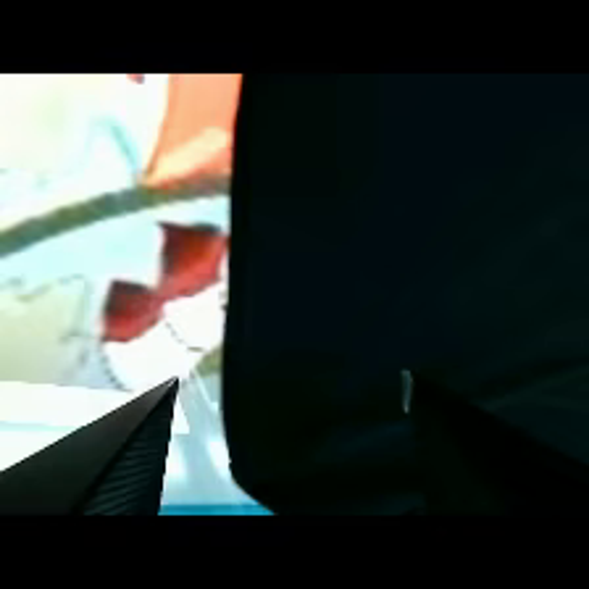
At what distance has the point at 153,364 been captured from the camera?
0.644 feet

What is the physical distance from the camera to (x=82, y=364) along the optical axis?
188mm

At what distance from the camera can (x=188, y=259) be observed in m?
0.184

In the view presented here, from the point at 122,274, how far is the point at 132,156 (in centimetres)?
3.4

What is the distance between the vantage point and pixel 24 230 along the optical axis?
6.45 inches

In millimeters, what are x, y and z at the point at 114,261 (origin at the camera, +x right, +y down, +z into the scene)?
(-45, -12, 176)

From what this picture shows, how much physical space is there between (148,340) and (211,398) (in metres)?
0.033

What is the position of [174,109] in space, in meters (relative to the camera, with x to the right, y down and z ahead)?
(-0.026, -0.050, 0.163)

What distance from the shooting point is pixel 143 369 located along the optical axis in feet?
0.641

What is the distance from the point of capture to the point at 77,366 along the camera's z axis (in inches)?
7.38

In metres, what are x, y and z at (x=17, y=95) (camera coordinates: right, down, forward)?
(-0.061, -0.049, 0.149)

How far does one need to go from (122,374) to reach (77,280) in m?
0.035

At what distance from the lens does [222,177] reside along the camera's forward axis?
176 millimetres

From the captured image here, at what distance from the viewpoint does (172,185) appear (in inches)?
6.77

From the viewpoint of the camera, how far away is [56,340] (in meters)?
0.181

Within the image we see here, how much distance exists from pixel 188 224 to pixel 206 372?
5.2 centimetres
